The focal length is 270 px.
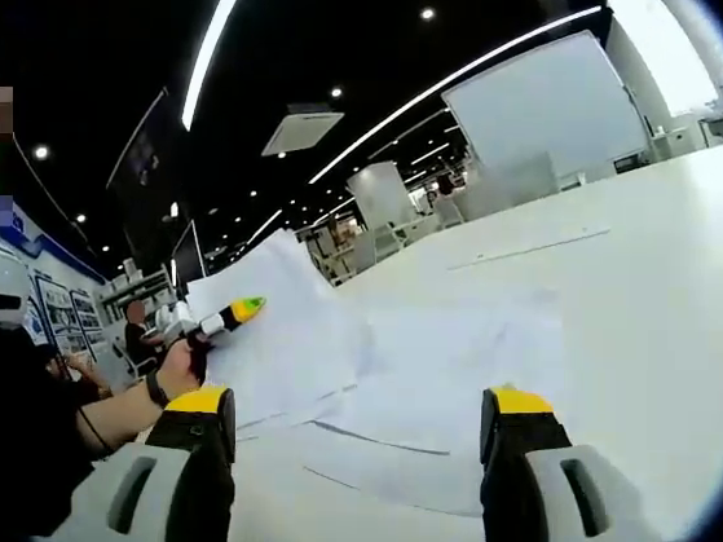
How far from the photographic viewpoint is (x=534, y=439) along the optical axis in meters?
0.061

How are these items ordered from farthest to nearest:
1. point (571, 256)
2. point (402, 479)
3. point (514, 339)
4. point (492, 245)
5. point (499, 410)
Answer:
1. point (492, 245)
2. point (571, 256)
3. point (514, 339)
4. point (402, 479)
5. point (499, 410)

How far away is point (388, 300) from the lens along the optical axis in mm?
457

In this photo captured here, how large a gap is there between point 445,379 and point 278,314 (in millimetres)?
239

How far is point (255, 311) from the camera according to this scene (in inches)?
14.09

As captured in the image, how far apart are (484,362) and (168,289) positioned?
198.89 inches

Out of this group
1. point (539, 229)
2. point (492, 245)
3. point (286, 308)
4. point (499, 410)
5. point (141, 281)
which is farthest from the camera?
point (141, 281)

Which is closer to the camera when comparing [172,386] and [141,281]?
[172,386]

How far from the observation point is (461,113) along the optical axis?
1057 millimetres

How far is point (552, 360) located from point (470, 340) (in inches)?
3.31

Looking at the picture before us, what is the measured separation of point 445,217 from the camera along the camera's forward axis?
348.1cm

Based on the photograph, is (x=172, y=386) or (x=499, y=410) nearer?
(x=499, y=410)

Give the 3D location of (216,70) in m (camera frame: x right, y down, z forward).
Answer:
(-1.397, -1.951, 1.825)

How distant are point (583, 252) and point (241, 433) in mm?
419

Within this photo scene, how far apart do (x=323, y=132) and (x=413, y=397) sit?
392.8 centimetres

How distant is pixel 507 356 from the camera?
166 millimetres

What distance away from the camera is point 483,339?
0.205m

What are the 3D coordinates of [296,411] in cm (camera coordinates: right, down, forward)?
(-5.6, 12.4, 21.1)

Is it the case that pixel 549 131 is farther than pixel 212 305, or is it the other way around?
pixel 549 131

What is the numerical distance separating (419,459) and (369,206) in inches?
229.83

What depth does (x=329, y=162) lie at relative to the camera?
484.3 cm

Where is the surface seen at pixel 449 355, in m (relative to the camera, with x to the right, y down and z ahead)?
(0.072, 0.069, 0.209)

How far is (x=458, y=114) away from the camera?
1.066 meters
